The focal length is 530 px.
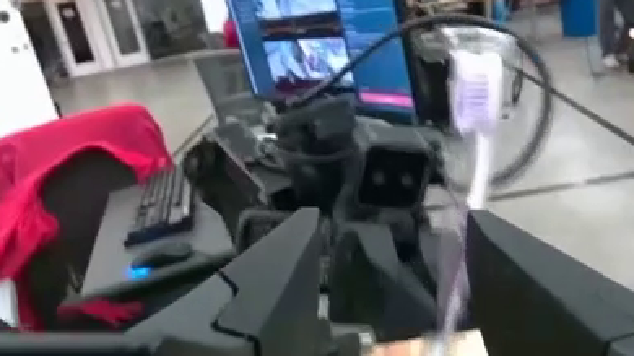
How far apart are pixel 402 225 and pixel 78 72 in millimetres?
5776

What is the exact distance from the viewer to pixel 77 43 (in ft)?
17.348

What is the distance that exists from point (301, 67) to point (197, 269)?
496 mm

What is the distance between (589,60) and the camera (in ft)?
16.368

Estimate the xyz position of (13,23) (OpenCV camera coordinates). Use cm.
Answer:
(-221.9, -113.8, 388.4)

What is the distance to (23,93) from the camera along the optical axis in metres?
3.935

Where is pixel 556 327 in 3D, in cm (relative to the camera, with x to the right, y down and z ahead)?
(3.1, 1.9, 6.9)

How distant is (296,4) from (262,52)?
0.252 m

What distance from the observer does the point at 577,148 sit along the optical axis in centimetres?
331.7

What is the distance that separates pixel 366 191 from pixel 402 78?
64.0 cm

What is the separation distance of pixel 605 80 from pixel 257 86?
400.9cm

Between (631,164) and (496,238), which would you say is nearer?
(496,238)

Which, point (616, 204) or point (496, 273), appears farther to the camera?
point (616, 204)

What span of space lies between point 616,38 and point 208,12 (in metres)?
4.015

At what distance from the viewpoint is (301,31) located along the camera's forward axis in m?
1.144

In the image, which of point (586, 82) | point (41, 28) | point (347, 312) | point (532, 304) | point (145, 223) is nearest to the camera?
point (532, 304)

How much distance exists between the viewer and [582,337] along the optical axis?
0.063 m

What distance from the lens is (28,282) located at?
158.7 centimetres

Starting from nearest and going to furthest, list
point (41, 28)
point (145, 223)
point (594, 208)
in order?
point (145, 223)
point (594, 208)
point (41, 28)

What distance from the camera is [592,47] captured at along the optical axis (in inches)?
204.23

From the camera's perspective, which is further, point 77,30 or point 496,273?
point 77,30

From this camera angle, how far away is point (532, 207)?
2776 millimetres

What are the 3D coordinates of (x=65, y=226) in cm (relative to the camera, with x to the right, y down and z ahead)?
(-73.4, 13.9, 159.5)
